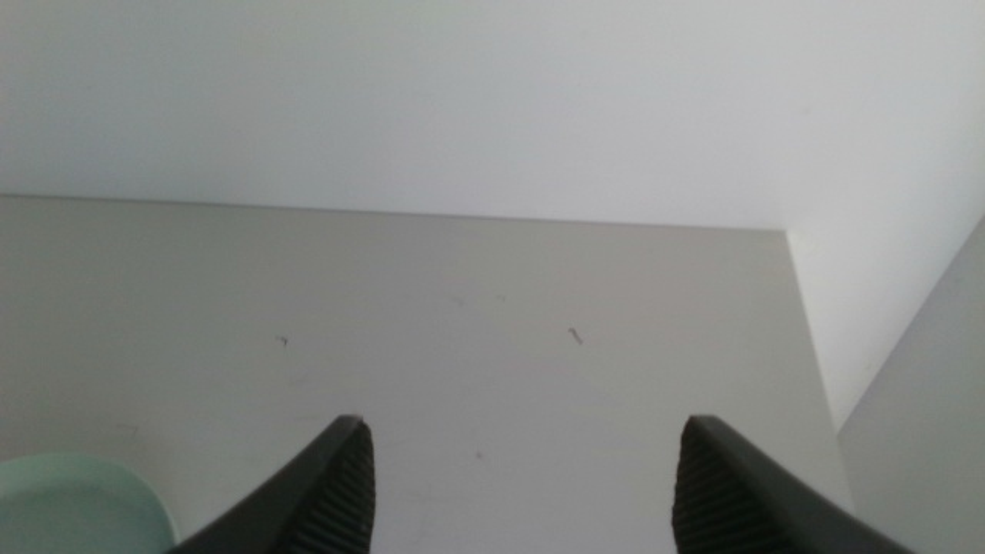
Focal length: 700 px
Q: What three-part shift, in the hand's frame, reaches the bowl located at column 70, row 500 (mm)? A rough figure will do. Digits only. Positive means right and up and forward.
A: -265, -205, 250
